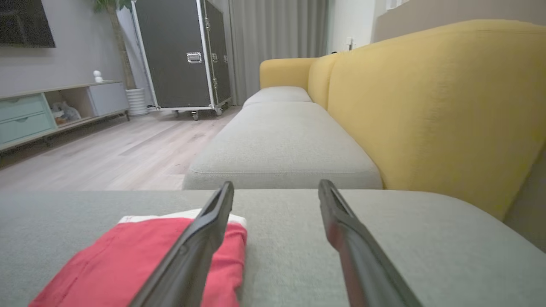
(1) Does the red garment at (128, 260) lie farther from the camera than point (206, 117)? Answer in JSON.
Solution: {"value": false}
(2) What's the distance from my viewpoint to point (128, 132) (feet)? Round it. Answer in JSON.
Solution: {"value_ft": 7}
(3) Compare the depth of point (387, 227) and point (122, 288). Which is farther? Answer in JSON.
Solution: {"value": "point (387, 227)"}
(4) What distance separates point (265, 34) from the camera (feet)? Round it. Answer in JSON.
Solution: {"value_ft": 10}
(5) Looking at this photo, what's the depth of point (86, 27) (feet)? Round it. Answer in JSON.
Solution: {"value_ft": 8}
